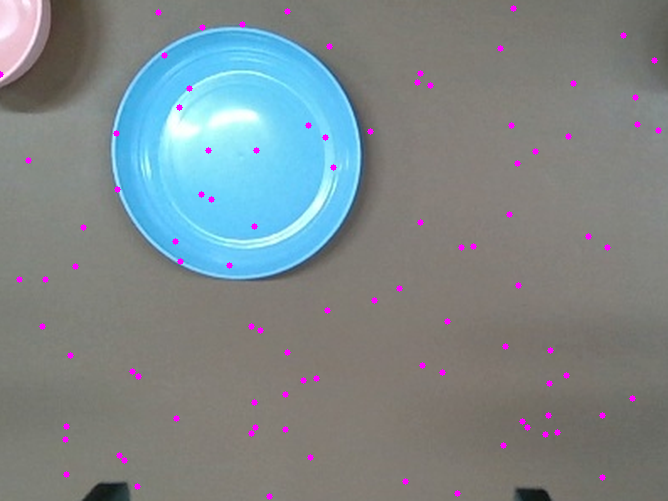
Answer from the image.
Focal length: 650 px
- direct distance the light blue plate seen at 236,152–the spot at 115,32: 14 cm
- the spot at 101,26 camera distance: 55 cm
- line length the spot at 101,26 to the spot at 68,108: 7 cm
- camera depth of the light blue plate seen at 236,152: 55 cm
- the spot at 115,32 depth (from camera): 55 cm
